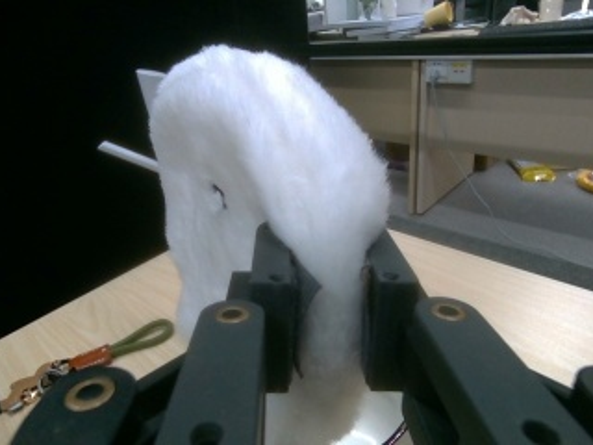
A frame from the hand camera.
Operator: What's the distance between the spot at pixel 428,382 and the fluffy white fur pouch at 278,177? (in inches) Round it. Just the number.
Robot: 2
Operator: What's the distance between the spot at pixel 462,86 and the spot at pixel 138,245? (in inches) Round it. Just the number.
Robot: 47
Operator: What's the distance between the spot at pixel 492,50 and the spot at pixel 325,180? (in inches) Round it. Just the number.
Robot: 57
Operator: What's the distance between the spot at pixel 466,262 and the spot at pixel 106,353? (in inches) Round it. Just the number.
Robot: 16
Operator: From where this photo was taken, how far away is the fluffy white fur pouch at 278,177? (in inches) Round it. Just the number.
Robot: 4
